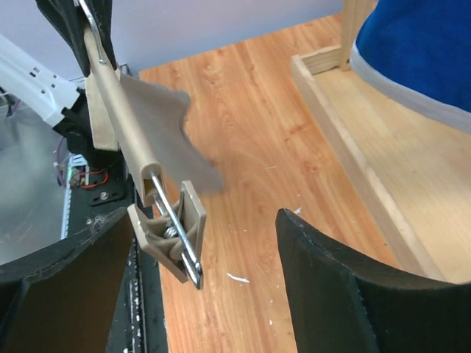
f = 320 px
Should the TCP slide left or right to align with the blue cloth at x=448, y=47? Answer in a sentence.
To center on the blue cloth at x=448, y=47, the arm must translate right.
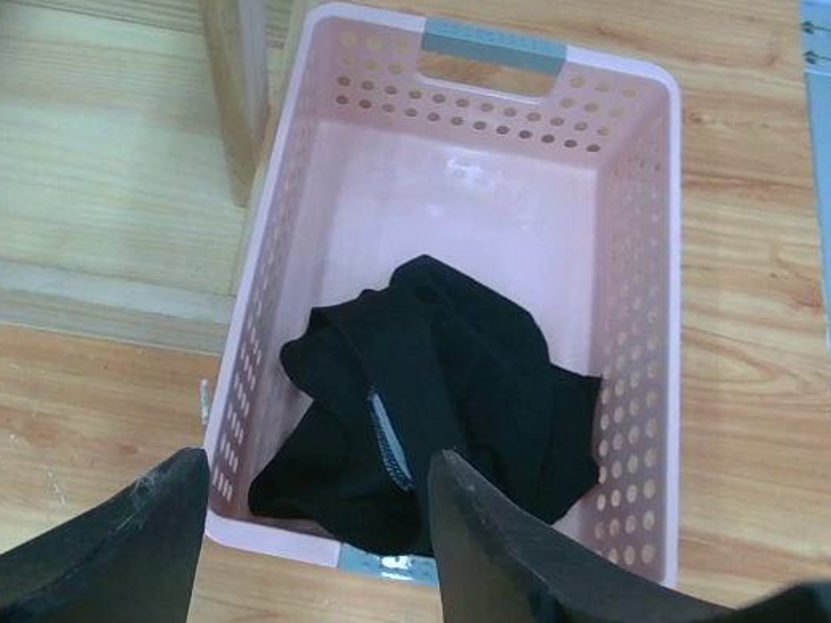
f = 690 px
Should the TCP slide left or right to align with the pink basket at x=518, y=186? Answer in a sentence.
To center on the pink basket at x=518, y=186, the arm must translate right.
